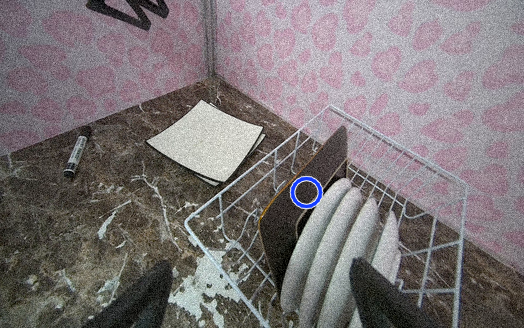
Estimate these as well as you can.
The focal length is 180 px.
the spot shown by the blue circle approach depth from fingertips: 10.8 centimeters
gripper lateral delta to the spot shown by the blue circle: Right by 5.4 centimeters
